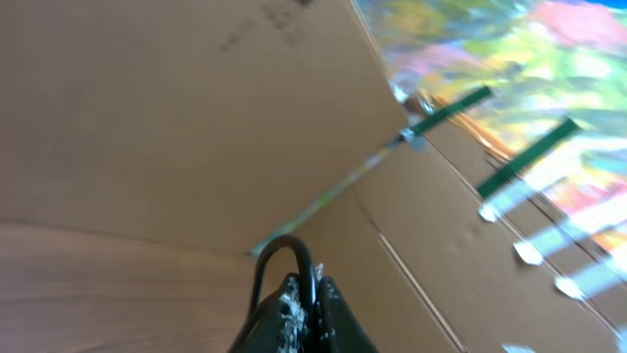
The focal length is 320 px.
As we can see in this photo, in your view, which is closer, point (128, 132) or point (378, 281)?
point (128, 132)

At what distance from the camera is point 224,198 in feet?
2.85

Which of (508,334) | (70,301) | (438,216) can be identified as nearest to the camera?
(70,301)

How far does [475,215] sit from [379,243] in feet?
0.96

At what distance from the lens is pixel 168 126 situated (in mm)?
622

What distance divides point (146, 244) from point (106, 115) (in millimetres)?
402

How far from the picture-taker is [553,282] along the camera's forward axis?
786 millimetres

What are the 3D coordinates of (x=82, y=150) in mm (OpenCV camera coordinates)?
(-421, -48, 572)

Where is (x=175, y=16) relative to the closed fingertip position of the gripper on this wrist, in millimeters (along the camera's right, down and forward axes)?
(-211, -279, 388)

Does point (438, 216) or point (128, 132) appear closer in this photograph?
point (128, 132)

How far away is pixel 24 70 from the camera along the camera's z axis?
0.45 metres

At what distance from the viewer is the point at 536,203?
33.75 inches

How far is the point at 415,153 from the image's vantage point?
104.9 centimetres

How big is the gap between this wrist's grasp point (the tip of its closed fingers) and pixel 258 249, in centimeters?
113.8

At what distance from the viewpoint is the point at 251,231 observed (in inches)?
42.19

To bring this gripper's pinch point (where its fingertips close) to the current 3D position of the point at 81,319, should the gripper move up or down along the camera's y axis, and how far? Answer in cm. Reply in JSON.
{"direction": "down", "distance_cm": 22.7}

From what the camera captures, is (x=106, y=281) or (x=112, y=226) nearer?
(x=106, y=281)

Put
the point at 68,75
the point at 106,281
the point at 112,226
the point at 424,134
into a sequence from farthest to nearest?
the point at 424,134, the point at 112,226, the point at 106,281, the point at 68,75

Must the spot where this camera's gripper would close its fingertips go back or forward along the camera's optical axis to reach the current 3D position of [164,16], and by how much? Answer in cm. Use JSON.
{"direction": "forward", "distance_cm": 38.1}

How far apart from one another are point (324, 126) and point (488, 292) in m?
0.62

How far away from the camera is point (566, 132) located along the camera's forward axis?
87.3 cm

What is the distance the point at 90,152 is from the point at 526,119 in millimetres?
1101

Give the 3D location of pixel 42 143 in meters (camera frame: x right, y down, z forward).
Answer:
(-0.457, -0.056, 0.529)

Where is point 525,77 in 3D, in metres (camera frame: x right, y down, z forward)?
(0.647, -0.303, 0.966)

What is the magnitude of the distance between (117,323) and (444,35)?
128.0cm

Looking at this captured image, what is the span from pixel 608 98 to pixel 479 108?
313 millimetres

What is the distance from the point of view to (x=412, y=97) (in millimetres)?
1114
